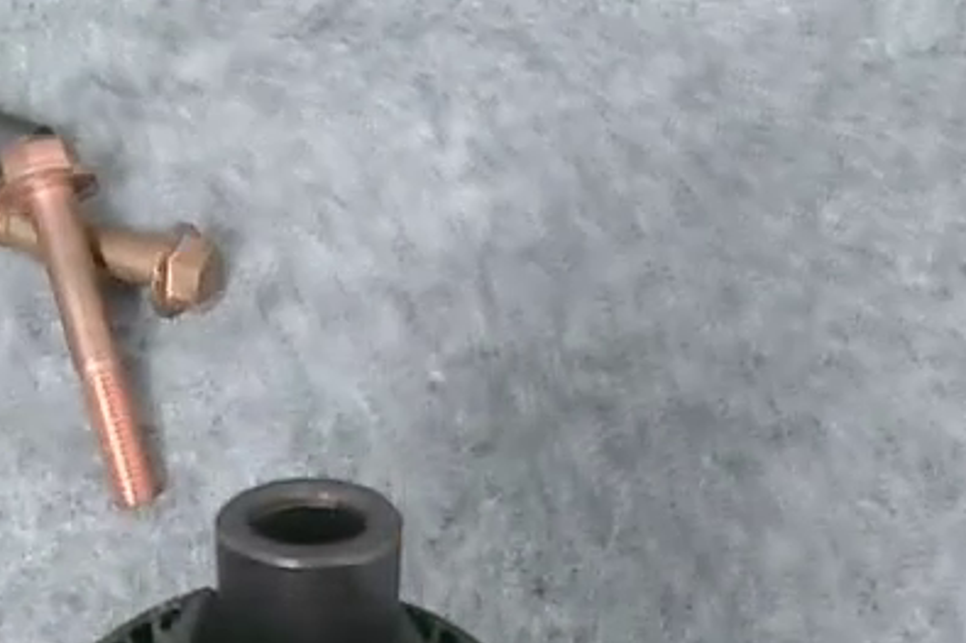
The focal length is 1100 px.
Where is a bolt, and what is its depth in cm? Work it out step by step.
Pixel: (40, 177)
Edges: (30, 138), (110, 478)
Apparent size = √((110 - 30)² + (478 - 138)²) = 349 px
Physical size ≈ 7.1 cm
Distance = focal length × physical size / apparent size = 1100 × 7.1 / 349 = 22.4 cm
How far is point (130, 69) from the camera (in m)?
0.255
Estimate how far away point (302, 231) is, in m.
0.243
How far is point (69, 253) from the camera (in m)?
0.225
